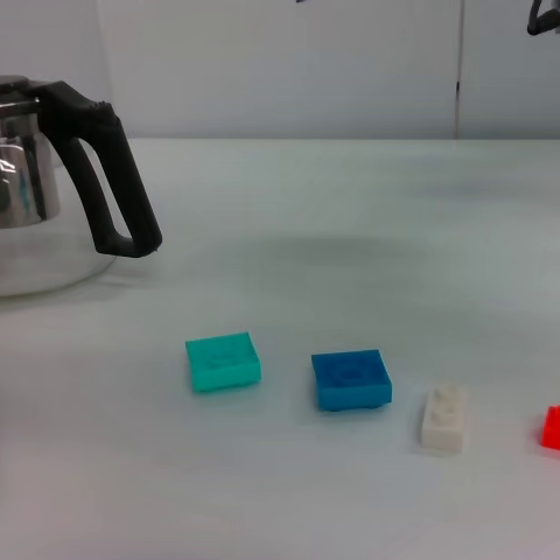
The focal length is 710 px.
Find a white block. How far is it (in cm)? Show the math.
Position in the image: (442, 428)
Opposite edges: (425, 413), (464, 420)
Span in pixels = √((464 - 425)² + (420 - 413)²) = 40 px
Physical span ≈ 1.5 cm
Distance = focal length × physical span / span in pixels = 710 × 1.5 / 40 = 26.6 cm
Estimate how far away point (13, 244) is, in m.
0.47
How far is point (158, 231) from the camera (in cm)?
43.1
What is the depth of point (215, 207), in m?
0.59
